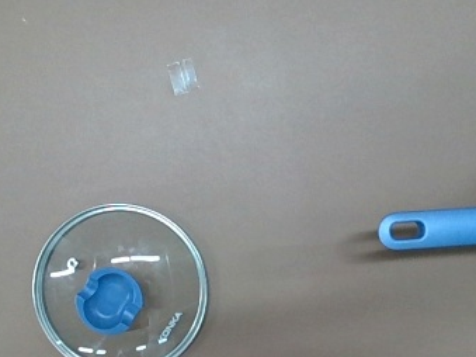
need distance the blue knob @ 110,301 to the lid @ 118,273
Use a full sentence. The blue knob @ 110,301 and the lid @ 118,273 are 30 mm apart.
Set the gripper width for the blue knob: how wide is it? Use a full sentence. Width-wise, the blue knob comes in at 53 mm.
Compute the depth of the blue knob in camera coordinates. Use a full sentence. The blue knob appears at a camera distance of 499 mm.
